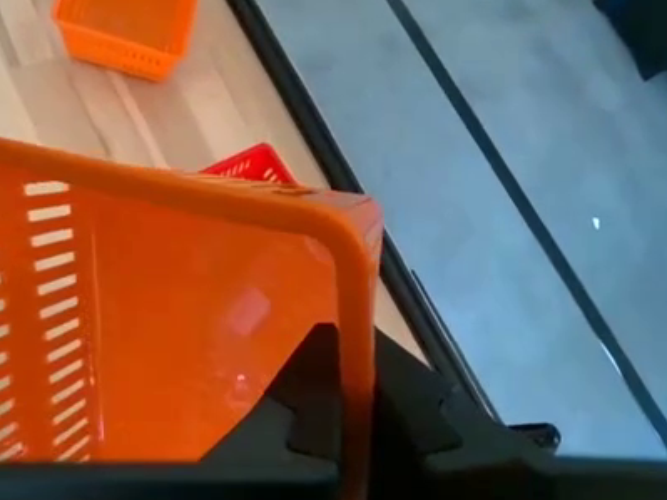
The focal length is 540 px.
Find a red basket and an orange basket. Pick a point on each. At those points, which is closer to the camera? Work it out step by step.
Red basket: at (256, 164), depth ≈ 46.7 cm
Orange basket: at (122, 5), depth ≈ 52.5 cm
Comparison: 46.7 < 52.5
Closer: red basket
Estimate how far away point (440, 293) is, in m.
1.499
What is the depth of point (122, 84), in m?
0.501
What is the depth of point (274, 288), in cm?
15.8
